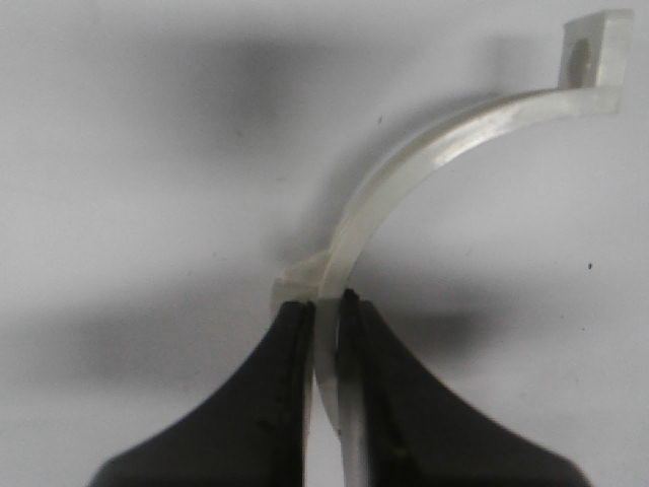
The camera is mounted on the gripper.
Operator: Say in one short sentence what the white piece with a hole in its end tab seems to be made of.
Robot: It seems to be made of plastic.
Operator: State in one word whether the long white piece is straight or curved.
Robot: Curved
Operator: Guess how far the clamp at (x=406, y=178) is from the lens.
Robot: Depth: 127 millimeters.
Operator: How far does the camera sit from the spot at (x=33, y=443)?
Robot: Roughly 146 millimeters from the viewpoint.
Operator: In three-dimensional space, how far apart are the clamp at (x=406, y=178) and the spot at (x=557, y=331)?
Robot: Around 94 millimeters, point to point.
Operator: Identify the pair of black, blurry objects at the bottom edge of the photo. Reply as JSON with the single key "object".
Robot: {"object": "gripper fingers"}
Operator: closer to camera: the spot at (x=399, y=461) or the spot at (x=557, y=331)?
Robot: That's the spot at (x=399, y=461).
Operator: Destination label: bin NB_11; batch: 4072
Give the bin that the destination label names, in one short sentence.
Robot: The label names bin NB_11.
